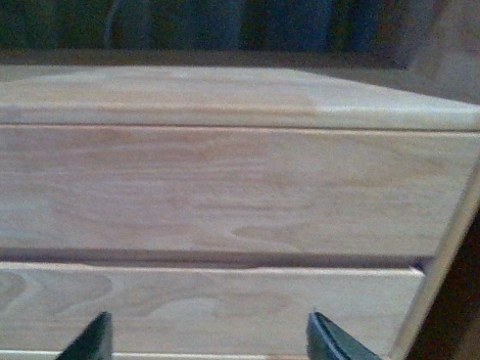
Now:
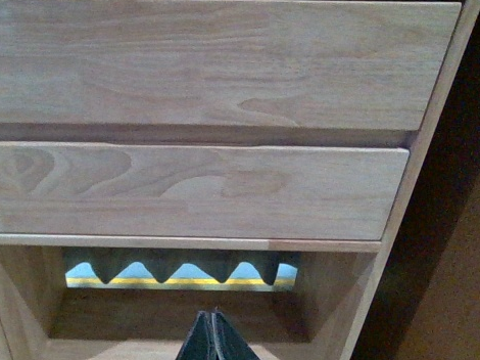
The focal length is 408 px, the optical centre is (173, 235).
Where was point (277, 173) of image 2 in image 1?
[276, 295]
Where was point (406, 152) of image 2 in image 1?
[421, 276]
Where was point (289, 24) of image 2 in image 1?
[291, 153]
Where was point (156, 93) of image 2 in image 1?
[139, 220]
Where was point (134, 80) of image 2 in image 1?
[113, 207]
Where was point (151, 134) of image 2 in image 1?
[134, 257]
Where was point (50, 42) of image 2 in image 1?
[15, 170]
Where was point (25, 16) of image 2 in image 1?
out of view
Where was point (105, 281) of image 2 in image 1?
hidden
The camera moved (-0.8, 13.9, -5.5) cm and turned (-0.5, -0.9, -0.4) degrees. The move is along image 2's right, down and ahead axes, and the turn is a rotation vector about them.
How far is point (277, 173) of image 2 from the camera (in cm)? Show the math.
In image 1: (276, 295)
Lens distortion: small
Without the rotation = (276, 295) rotated by (0.5, 0.9, 0.4) degrees = (282, 292)
Disparity in y = 292 - 173 = 119 px
Pixels from centre = 292 - 235 = 57 px
Depth = (focal length * move down - pixels from centre * move ahead) / disparity = (408 * 13.9 - 57 * (-5.5)) / 119 = (5671.2 - (-313.5)) / 119 = 5984.7 / 119 = 50.3 cm
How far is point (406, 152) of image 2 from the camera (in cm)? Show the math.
In image 1: (421, 276)
Lens distortion: small
Without the rotation = (421, 276) rotated by (0.5, 0.9, 0.4) degrees = (429, 275)
Disparity in y = 275 - 152 = 123 px
Pixels from centre = 275 - 235 = 40 px
Depth = (focal length * move down - pixels from centre * move ahead) / disparity = (408 * 13.9 - 40 * (-5.5)) / 123 = (5671.2 - (-220)) / 123 = 5891.2 / 123 = 47.9 cm
